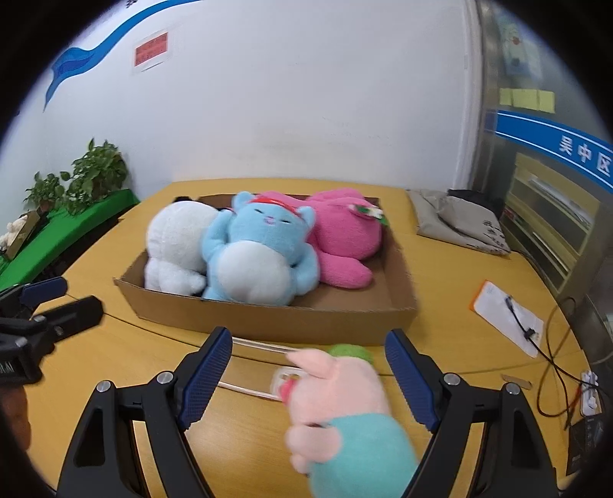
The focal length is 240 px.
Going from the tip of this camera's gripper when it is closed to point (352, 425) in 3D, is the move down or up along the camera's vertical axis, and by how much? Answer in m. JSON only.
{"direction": "down", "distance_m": 0.087}

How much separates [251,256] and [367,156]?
73.3 centimetres

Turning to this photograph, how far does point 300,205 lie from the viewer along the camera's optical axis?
16.37 inches

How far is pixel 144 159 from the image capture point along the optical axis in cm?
90.4

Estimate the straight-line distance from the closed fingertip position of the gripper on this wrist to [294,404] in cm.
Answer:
10.3

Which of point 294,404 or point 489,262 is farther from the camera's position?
point 489,262

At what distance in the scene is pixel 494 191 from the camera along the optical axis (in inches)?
27.21

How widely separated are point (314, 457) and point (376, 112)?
3.087 ft

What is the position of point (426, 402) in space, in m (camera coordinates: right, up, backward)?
(0.042, -0.049, -0.064)

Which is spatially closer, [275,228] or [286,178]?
[275,228]

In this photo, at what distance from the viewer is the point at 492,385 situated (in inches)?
8.88

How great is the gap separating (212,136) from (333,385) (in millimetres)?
1006

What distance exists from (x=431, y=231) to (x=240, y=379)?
538 millimetres

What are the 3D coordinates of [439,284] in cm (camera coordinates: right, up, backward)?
(25.5, -4.0, -40.5)

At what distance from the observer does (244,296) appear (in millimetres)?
290

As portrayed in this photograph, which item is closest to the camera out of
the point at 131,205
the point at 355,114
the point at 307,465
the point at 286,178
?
the point at 307,465

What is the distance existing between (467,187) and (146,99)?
1.512 m

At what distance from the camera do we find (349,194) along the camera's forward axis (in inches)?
18.59

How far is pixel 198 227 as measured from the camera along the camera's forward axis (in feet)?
1.060

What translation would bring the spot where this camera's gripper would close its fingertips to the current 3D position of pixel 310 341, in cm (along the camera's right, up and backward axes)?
(0.3, -6.5, -17.0)

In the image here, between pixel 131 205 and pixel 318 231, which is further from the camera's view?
pixel 131 205

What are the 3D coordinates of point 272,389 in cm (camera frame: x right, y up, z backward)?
(-4.2, -15.1, -25.2)

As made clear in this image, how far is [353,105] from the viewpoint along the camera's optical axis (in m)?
0.706

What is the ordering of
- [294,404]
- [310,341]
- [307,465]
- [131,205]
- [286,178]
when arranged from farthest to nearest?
[131,205] > [286,178] > [310,341] > [294,404] > [307,465]

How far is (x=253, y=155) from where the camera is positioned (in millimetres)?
872

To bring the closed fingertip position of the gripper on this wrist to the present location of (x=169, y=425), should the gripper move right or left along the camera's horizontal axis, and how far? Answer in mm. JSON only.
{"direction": "left", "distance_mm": 42}

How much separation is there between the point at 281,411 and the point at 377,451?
135 mm
